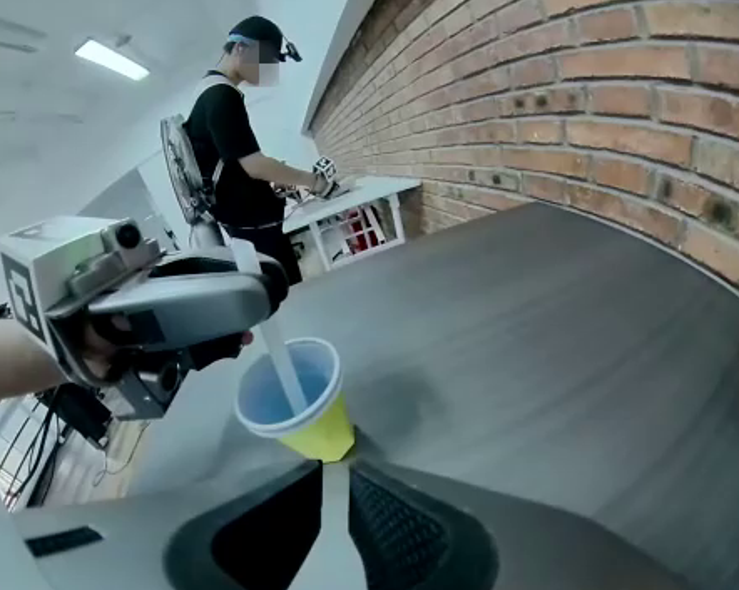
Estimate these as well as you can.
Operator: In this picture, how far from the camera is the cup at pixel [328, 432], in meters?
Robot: 0.150 meters.
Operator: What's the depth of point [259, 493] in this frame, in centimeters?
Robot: 6.1 centimeters.
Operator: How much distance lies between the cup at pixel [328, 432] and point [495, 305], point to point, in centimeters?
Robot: 23.4 centimeters.
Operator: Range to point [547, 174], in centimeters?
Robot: 48.6 centimeters.
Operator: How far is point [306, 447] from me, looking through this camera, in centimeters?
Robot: 14.8 centimeters.
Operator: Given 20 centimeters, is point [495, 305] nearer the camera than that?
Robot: No.
